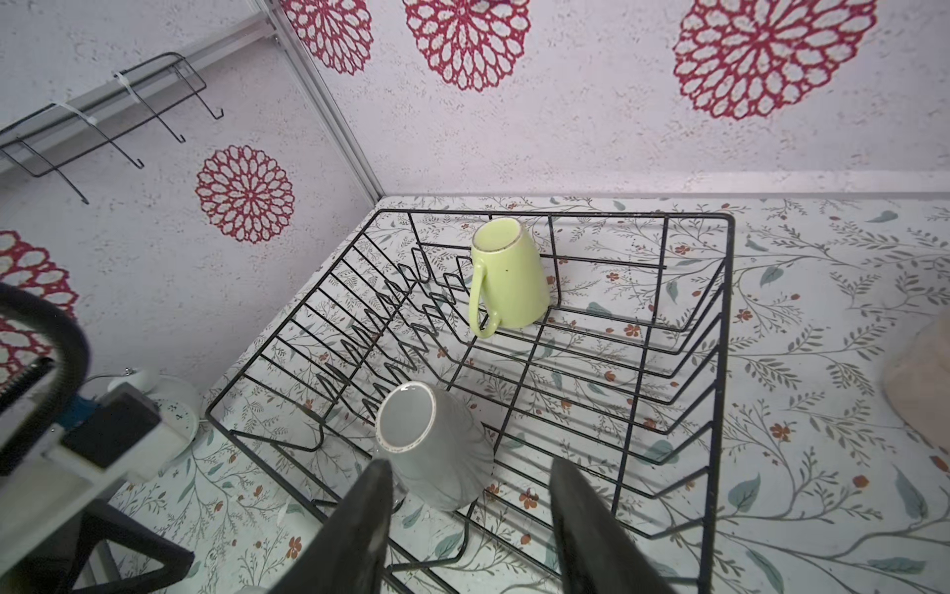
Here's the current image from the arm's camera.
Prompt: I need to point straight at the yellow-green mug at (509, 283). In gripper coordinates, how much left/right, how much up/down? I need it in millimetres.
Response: right by 39 mm / down by 65 mm

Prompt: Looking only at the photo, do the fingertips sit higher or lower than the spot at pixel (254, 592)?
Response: higher

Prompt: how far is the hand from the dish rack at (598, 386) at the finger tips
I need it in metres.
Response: approximately 0.293 m

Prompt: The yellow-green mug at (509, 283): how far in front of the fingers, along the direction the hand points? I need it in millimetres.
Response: approximately 262 mm

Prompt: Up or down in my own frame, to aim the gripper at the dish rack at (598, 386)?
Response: down

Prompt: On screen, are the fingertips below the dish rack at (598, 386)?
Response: yes

